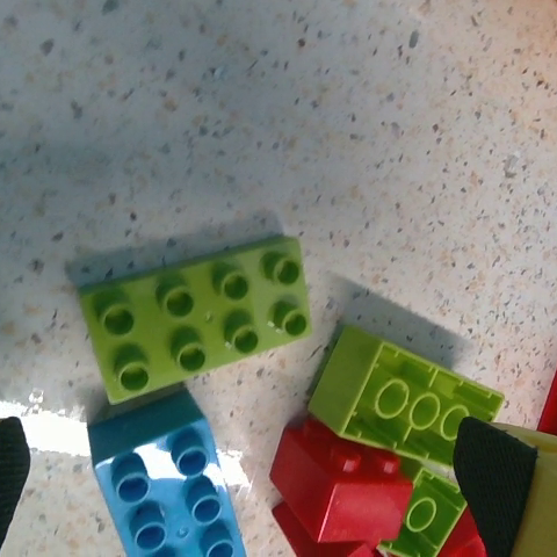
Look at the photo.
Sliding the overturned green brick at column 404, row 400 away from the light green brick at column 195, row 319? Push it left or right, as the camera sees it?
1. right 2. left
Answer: 1
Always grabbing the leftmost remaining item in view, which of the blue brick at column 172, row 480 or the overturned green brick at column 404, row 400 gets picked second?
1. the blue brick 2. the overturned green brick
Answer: 2
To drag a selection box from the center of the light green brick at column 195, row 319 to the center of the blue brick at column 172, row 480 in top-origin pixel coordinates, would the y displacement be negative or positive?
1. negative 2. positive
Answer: 2
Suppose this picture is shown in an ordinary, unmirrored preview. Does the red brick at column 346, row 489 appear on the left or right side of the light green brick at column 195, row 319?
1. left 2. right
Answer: 2
